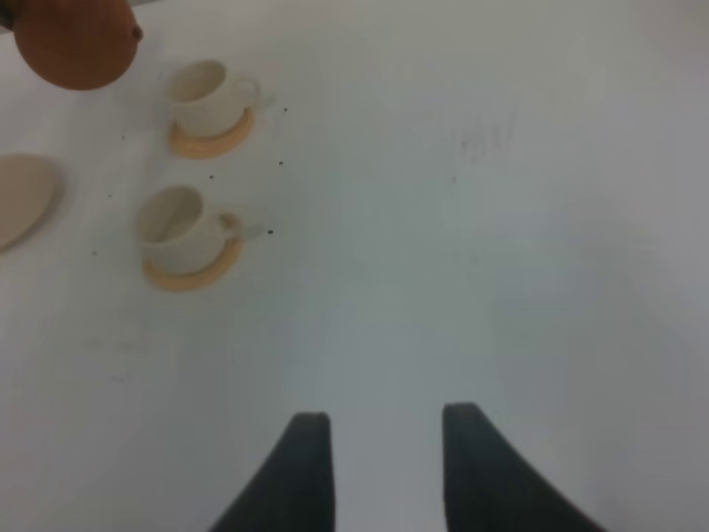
left/right + up/down from the tool axis to the brown teapot at (80, 43)
Measure in m.
It needs 0.189 m left and 0.041 m up.

How much approach distance remains between the fingertips and the brown teapot at (80, 43) (m)?
0.388 m more.

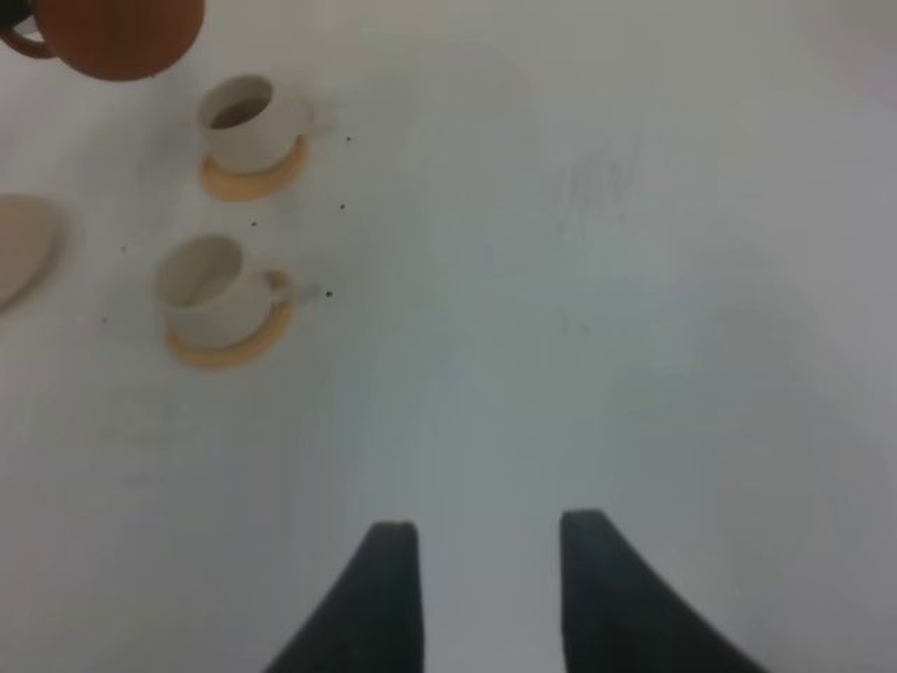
left/right + up/down from the tool axis to the brown teapot at (117, 41)
Measure in m.
It needs 0.179 m left and 0.048 m up.

How much approach distance remains between the fingertips and the brown teapot at (117, 41) (m)?
0.384 m more.

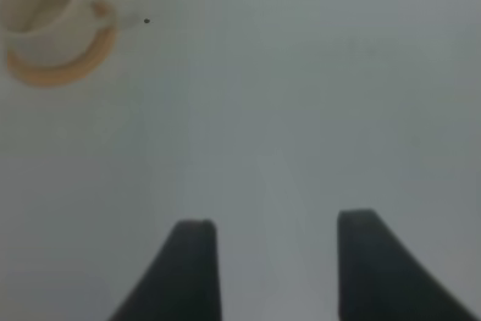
How much approach distance remains between the fingertips and the coaster at (31, 76) (m)?
0.298 m more.

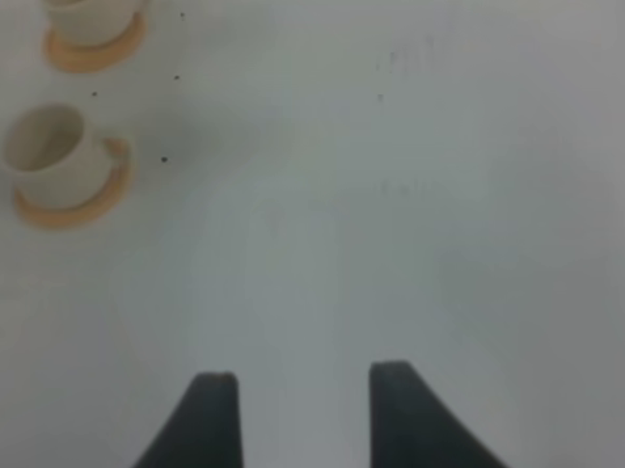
How much approach distance remains between the fingertips and the coaster at (70, 58) (m)?
0.411 m more.

